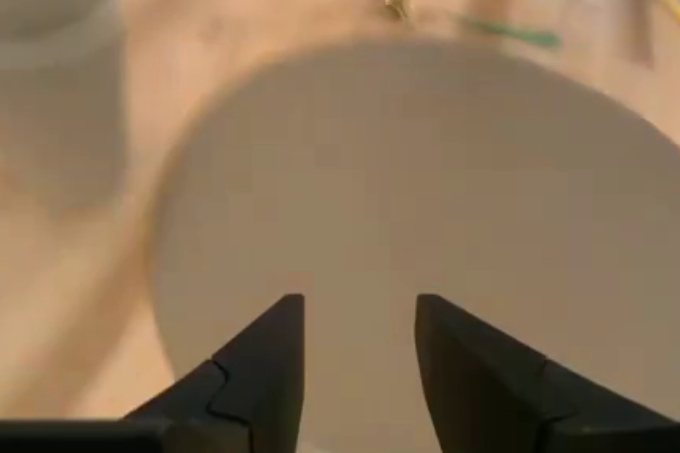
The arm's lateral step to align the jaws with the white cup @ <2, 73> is 13.1 cm left.
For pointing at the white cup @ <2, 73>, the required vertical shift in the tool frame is up.
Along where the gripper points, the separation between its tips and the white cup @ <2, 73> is 10.8 cm.
